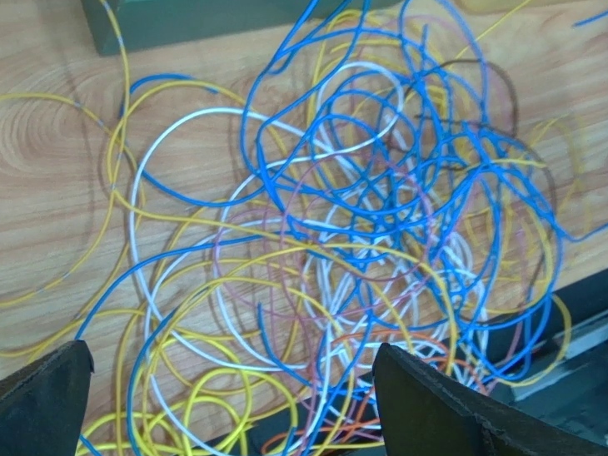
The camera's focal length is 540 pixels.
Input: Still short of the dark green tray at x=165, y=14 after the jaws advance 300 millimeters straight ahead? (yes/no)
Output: no
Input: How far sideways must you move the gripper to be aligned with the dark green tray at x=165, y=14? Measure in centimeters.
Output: It's 3.0 centimeters to the left.
